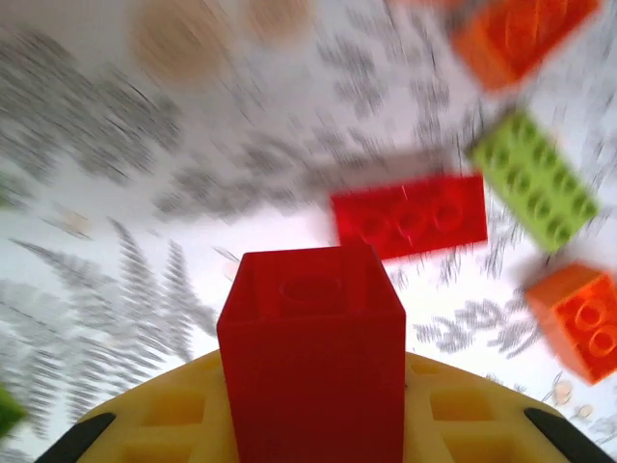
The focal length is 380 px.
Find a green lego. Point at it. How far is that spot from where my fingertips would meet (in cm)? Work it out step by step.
Where the fingertips would meet: pixel (319, 369), depth ≈ 9.4 cm
Green lego: pixel (535, 178), depth ≈ 16.9 cm
Ahead = object depth - fingertip depth = 16.9 - 9.4 = 7.5 cm
Right of the fingertips ≈ 9.9 cm
Down from the fingertips ≈ -5.8 cm
Straight-line distance = √(ahead² + right² + down²) = √(7.5² + 9.9² + (-5.8)²) = 13.7 cm
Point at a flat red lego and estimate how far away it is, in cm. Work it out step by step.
Position in the image: (410, 214)
Edge pixels: (337, 233), (484, 204)
Size in the image = √((484 - 337)² + (233 - 204)²) = 150 px
True size ≈ 6.3 cm
Depth = focal length · true size / size in the image = 380 · 6.3 / 150 = 16.0 cm
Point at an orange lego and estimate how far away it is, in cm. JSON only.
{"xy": [577, 317], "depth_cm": 17.1}
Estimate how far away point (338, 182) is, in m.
0.17
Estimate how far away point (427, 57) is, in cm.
16.6
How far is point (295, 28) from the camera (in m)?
0.16
